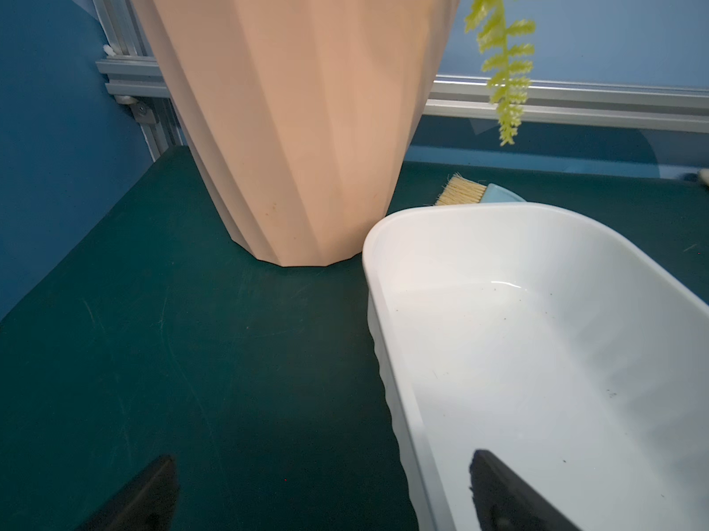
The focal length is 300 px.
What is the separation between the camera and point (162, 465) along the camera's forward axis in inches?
3.01

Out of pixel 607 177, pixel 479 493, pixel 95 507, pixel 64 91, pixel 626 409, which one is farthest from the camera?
pixel 607 177

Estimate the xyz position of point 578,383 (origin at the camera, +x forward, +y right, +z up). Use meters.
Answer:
(0.193, 0.135, -0.068)

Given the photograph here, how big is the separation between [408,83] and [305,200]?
8.4 centimetres

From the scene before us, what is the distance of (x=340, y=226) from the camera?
0.21 meters

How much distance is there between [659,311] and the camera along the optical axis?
0.18 metres

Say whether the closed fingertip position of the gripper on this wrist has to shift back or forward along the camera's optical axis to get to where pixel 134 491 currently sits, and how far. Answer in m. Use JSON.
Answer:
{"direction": "back", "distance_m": 0.027}

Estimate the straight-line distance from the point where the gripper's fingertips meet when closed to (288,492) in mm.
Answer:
71

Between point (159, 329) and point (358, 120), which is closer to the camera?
point (358, 120)

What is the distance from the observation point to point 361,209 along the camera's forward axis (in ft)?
0.71

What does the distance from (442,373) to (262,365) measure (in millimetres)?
112

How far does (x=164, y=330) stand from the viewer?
18.7 centimetres

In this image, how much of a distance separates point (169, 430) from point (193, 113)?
0.543 feet

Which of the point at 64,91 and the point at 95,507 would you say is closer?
the point at 95,507

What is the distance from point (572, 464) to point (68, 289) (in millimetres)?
338

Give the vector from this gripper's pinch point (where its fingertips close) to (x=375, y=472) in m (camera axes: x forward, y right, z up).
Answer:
(0.056, 0.019, -0.044)

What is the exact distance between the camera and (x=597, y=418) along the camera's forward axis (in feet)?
0.59

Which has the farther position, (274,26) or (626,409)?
(626,409)

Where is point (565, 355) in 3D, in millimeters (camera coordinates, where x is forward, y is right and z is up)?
(205, 135, -55)

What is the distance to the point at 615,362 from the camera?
7.65 inches

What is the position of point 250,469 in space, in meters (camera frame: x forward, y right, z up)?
(0.143, -0.053, -0.097)

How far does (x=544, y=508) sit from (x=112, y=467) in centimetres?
18.3

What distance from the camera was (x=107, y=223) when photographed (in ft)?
0.82

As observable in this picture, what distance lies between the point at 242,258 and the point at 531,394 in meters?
0.22

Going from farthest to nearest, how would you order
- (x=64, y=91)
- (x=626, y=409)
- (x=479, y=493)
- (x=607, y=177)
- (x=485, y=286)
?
1. (x=607, y=177)
2. (x=64, y=91)
3. (x=485, y=286)
4. (x=626, y=409)
5. (x=479, y=493)

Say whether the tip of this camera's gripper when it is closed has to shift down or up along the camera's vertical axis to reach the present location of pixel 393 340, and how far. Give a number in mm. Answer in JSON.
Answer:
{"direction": "up", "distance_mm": 24}

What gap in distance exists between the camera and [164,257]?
0.748ft
